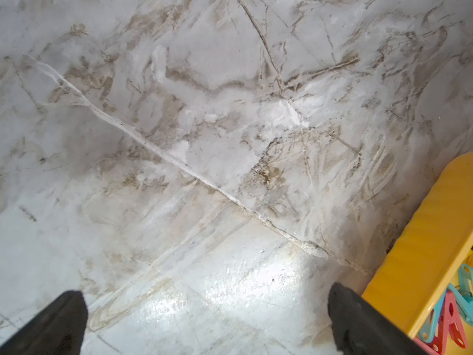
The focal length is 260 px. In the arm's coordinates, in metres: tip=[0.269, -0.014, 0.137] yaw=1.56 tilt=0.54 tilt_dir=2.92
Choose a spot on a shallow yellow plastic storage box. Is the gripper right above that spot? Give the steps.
Shallow yellow plastic storage box: pixel (417, 263)
Where the gripper would land: (190, 226)
Error right in the image ≈ 0.183 m
Error up in the image ≈ -0.026 m
Image right, in the arm's axes = (cos(yaw), sin(yaw)) = (cos(1.56), sin(1.56)) = (0.011, 1.000)
Image up, in the arm's axes = (-sin(yaw), cos(yaw)) = (-1.000, 0.011)
Move = error right × image right + error up × image up = 0.183 × (0.011, 1.000) + (-0.026) × (-1.000, 0.011) = (0.028, 0.183) m
Goal = tip + move = (0.269, -0.014) + (0.028, 0.183) = (0.297, 0.169) m
Length of the move = √(0.028² + 0.183²) = 0.185 m
Lined up (within 0.02 m)? 0.185 ≥ 0.02, so no
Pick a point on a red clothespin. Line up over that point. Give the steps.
Red clothespin: pixel (450, 321)
Where the gripper would land: (190, 226)
Error right in the image ≈ 0.240 m
Error up in the image ≈ -0.086 m
Image right, in the arm's axes = (cos(yaw), sin(yaw)) = (cos(1.56), sin(1.56)) = (0.011, 1.000)
Image up, in the arm's axes = (-sin(yaw), cos(yaw)) = (-1.000, 0.011)
Move = error right × image right + error up × image up = 0.240 × (0.011, 1.000) + (-0.086) × (-1.000, 0.011) = (0.089, 0.239) m
Goal = tip + move = (0.269, -0.014) + (0.089, 0.239) = (0.358, 0.225) m
Length of the move = √(0.089² + 0.239²) = 0.255 m
Already lined up (within 0.02 m)? 0.255 ≥ 0.02, so no
